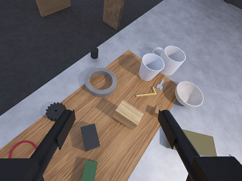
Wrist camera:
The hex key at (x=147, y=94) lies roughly thirty-five centimetres from the fingertips.
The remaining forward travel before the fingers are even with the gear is twenty-one centimetres.
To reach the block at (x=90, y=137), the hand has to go left.
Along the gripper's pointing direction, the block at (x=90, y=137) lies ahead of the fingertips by fifteen centimetres.
